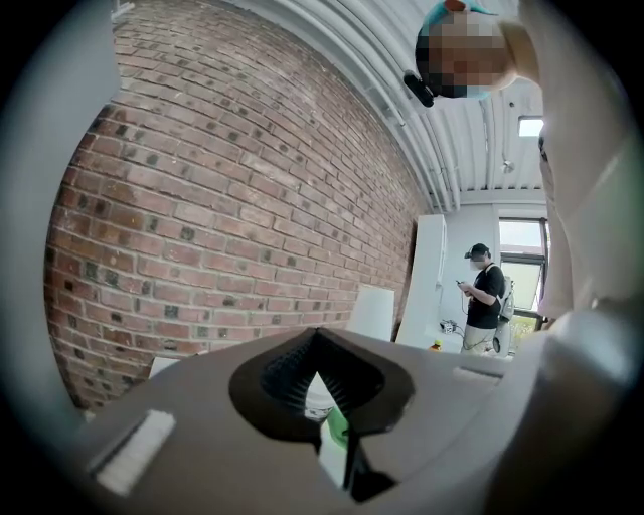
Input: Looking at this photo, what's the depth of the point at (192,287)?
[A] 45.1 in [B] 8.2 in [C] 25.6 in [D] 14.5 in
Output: [D] 14.5 in
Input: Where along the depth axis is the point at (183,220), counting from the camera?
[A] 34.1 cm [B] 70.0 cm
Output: [A] 34.1 cm
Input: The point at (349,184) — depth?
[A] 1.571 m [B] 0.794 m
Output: [B] 0.794 m
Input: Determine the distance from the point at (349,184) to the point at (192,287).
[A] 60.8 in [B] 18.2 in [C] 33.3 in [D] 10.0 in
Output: [C] 33.3 in
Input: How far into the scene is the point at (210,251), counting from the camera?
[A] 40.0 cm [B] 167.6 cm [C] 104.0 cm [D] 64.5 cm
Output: [A] 40.0 cm
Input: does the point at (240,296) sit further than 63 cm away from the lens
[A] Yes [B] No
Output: [B] No
